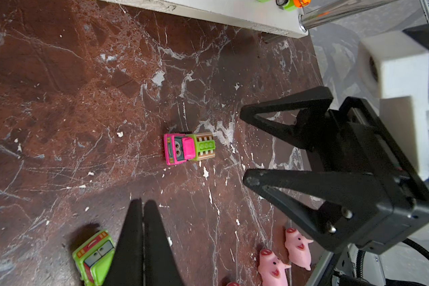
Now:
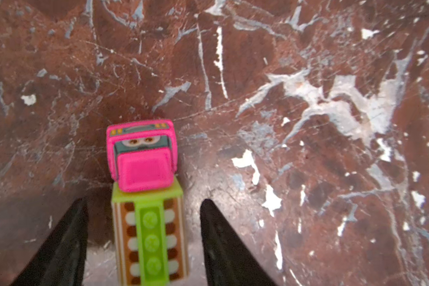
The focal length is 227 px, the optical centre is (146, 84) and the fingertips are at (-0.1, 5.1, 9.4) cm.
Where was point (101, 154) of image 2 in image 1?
[149, 159]
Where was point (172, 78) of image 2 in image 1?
[170, 123]
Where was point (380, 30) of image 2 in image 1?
[226, 104]
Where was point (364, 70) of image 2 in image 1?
[224, 118]
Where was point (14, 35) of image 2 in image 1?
[114, 104]
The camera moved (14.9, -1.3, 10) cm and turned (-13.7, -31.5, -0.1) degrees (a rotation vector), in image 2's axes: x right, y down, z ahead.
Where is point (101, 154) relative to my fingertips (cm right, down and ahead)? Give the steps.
In image 1: (149, 159)
Lens distortion: small
With the camera's turn undone = (149, 159) rotated by (13.7, 31.5, 0.1) degrees = (286, 109)
Shift in x = 286 - 101 = 185 px
Pixels from centre = 286 - 146 = 140 px
Depth = (focal length * move right - pixels from centre * move ahead) / shift = (227 * 14.9 - 140 * 10) / 185 = (3382.3 - 1400) / 185 = 1982.3 / 185 = 10.7 cm
Right of the camera ≈ -2.1 cm
Down from the camera ≈ 3.1 cm
From the fingertips = (right, down, depth) - fingertips = (-2.1, 3.1, 10.7) - (-0.1, 5.1, 9.4) = (-2.0, -2.0, 1.3) cm
Would closing now pinch that exact spot? no
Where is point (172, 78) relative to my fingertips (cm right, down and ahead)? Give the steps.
In image 1: (170, 123)
Lens distortion: small
With the camera's turn undone = (170, 123) rotated by (13.7, 31.5, 0.1) degrees = (319, 70)
Shift in x = 319 - 172 = 147 px
Pixels from centre = 319 - 146 = 173 px
Depth = (focal length * move right - pixels from centre * move ahead) / shift = (227 * 14.9 - 173 * 10) / 147 = (3382.3 - 1730) / 147 = 1652.3 / 147 = 11.2 cm
Right of the camera = (x - centre x) * depth / focal length = (172 - 146) * 11.2 / 227 = 1.3 cm
Down from the camera = (y - centre y) * depth / focal length = (78 - 84) * 11.2 / 227 = -0.3 cm
From the fingertips = (right, down, depth) - fingertips = (1.3, -0.3, 11.2) - (-0.1, 5.1, 9.4) = (1.4, -5.4, 1.8) cm
Would closing now pinch that exact spot? no
